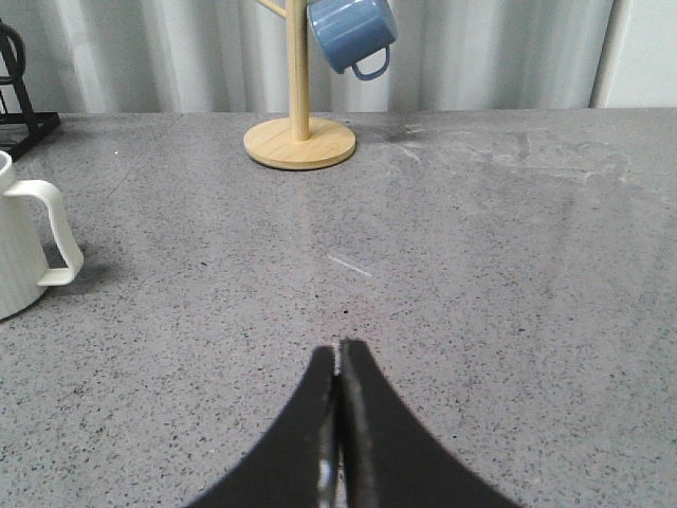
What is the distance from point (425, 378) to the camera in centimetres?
30.5

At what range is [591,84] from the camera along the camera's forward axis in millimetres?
698

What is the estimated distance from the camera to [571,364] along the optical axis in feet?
1.026

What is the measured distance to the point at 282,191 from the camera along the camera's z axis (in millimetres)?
512

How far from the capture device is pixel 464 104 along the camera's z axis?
72.3cm

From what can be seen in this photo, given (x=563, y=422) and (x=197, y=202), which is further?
(x=197, y=202)

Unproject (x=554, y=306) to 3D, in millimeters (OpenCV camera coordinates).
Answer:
(150, 44, 358)

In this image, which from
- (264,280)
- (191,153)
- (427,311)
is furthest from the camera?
(191,153)

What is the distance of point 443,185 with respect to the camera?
20.27 inches

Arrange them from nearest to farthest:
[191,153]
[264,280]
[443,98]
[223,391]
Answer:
[223,391], [264,280], [191,153], [443,98]

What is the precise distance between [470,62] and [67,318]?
0.572 meters

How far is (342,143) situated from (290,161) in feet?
0.234

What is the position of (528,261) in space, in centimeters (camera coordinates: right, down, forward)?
(14.9, 1.5, 40.2)

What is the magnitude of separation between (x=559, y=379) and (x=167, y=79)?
0.616m

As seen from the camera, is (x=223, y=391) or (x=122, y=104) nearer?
(x=223, y=391)

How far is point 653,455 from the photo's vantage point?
0.261 metres

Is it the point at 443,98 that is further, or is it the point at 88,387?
the point at 443,98

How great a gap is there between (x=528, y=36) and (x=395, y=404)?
701 millimetres

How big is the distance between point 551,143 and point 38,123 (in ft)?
2.037

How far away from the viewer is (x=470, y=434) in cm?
27.2

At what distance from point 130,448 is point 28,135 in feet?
1.560

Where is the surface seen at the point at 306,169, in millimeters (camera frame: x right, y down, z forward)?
(-31, -76, 551)

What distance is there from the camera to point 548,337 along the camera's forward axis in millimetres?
332
